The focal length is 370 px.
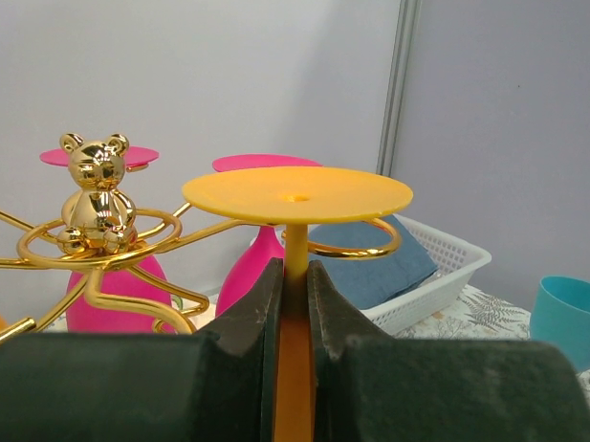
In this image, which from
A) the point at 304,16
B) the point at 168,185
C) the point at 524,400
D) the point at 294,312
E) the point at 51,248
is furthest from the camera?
the point at 304,16

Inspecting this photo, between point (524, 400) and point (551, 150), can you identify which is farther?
point (551, 150)

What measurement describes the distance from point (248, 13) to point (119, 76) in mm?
218

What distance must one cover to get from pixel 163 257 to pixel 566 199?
692 millimetres

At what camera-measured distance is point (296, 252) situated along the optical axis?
12.4 cm

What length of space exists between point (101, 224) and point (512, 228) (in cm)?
74.7

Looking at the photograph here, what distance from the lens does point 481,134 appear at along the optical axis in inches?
28.50

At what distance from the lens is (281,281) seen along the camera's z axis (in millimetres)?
123

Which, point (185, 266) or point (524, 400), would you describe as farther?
point (185, 266)

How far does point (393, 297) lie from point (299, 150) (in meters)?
0.321

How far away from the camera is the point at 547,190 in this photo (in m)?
0.653

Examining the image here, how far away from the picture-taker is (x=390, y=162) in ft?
2.917

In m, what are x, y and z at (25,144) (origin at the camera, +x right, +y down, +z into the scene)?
(-0.316, -0.089, 0.437)

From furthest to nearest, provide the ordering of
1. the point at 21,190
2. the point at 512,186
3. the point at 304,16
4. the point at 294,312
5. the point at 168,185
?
the point at 512,186
the point at 304,16
the point at 168,185
the point at 21,190
the point at 294,312

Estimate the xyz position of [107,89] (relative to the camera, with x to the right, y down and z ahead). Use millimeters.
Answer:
(-238, -167, 473)

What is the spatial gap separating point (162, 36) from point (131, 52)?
4.7 cm

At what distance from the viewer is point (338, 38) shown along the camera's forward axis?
0.691 metres

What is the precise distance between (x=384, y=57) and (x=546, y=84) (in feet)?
1.024

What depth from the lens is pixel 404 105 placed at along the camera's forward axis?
84.2cm

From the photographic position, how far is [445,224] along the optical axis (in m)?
0.816

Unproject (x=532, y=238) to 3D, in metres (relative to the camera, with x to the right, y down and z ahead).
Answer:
(0.447, 0.033, 0.687)

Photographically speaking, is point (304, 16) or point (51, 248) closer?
point (51, 248)

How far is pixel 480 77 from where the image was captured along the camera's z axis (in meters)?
0.705
